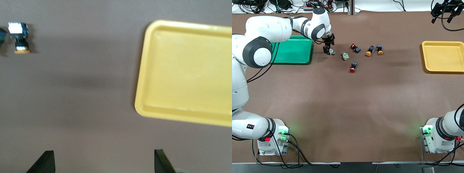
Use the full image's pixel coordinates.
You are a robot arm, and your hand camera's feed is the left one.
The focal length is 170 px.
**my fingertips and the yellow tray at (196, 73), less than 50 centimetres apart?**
yes

